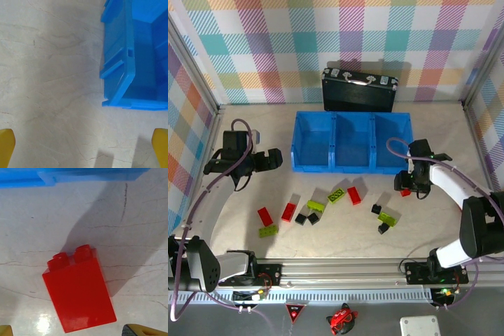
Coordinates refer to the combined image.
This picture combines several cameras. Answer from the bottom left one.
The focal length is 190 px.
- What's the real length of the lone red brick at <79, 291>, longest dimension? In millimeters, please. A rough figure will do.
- 48 mm
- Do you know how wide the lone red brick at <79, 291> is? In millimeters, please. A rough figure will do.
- 33 mm
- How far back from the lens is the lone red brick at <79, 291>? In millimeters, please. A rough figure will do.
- 109 mm
